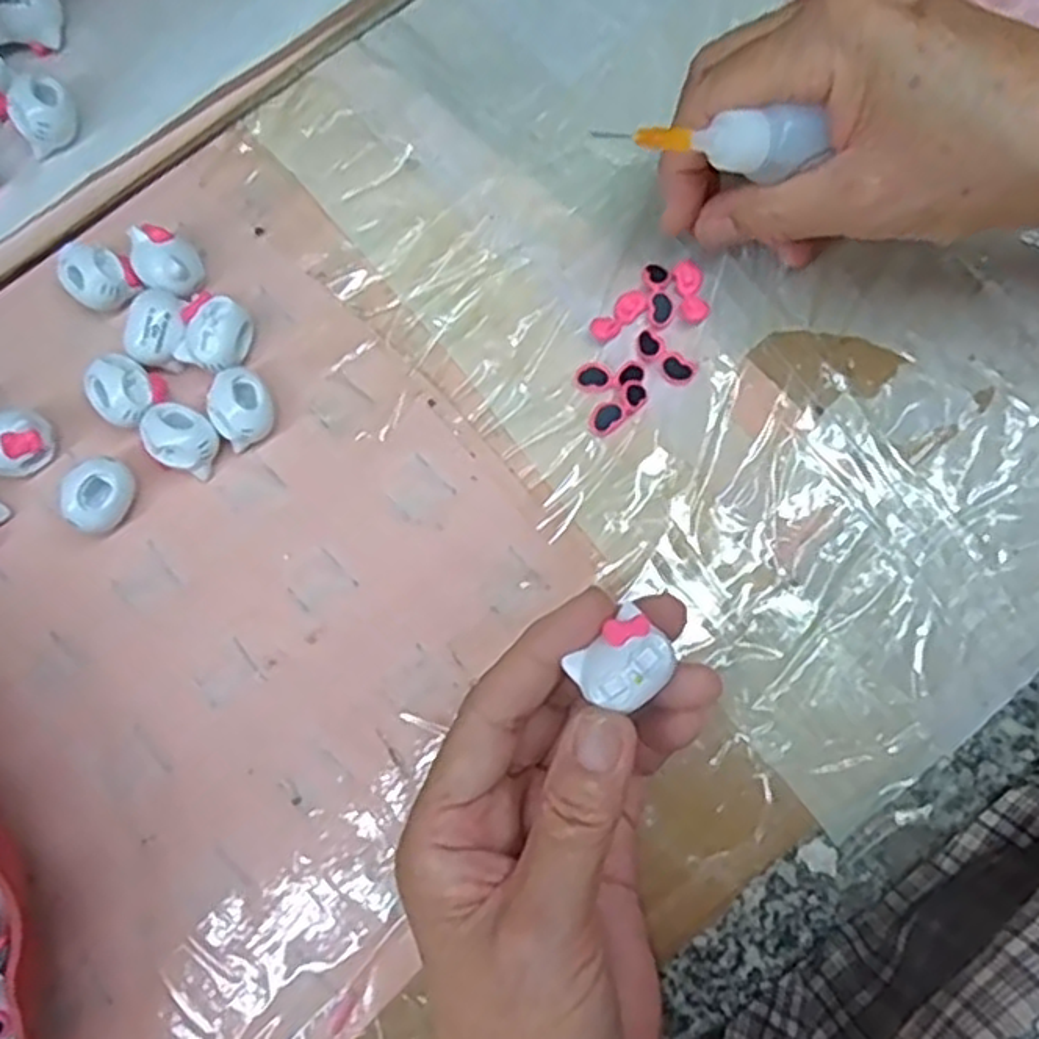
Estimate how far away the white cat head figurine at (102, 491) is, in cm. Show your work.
Edges: (58, 493), (136, 493)
Real size ≈ 2.6 cm
Apparent size = 136 − 58 = 78 px
Focal length ≈ 880 px
Distance = focal length × real size ÷ apparent size = 880 × 2.6 ÷ 78 = 29.3 cm
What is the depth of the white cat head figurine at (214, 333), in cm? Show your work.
Edges: (182, 334), (254, 334)
Real size ≈ 2.5 cm
Apparent size = 254 − 182 = 72 px
Distance = focal length × real size ÷ apparent size = 880 × 2.5 ÷ 72 = 30.6 cm
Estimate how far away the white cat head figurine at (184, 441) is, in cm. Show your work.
Edges: (139, 423), (218, 454)
Real size ≈ 2.9 cm
Apparent size = √((218 − 139)² + (454 − 423)²) = 85 px
Distance = focal length × real size ÷ apparent size = 880 × 2.9 ÷ 85 = 30.0 cm
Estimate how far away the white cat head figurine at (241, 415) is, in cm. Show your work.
Edges: (220, 371), (260, 442)
Real size ≈ 2.8 cm
Apparent size = √((260 − 220)² + (442 − 371)²) = 81 px
Distance = focal length × real size ÷ apparent size = 880 × 2.8 ÷ 81 = 30.4 cm
